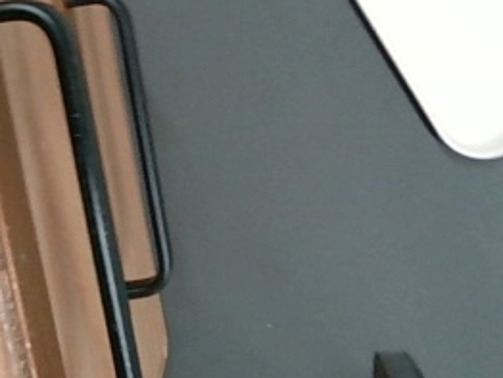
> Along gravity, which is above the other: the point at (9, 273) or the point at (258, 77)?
The point at (9, 273)
